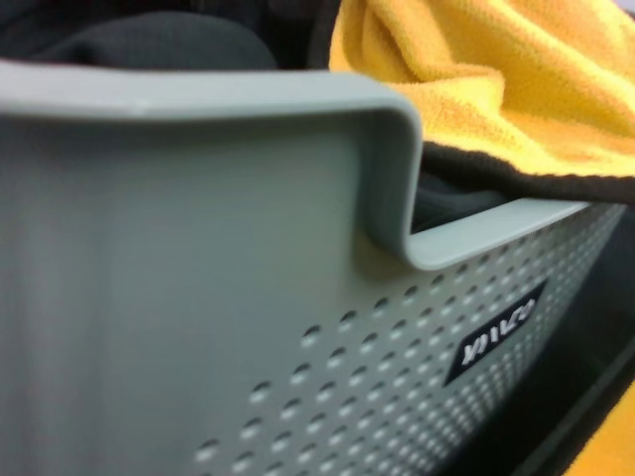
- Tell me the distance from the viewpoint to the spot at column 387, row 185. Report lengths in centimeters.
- 9 cm
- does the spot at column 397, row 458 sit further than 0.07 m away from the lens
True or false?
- true
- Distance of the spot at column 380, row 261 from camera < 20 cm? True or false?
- true
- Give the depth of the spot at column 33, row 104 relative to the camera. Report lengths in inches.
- 2 in
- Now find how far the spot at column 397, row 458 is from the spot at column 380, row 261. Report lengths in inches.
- 4 in
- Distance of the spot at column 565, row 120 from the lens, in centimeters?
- 19 cm
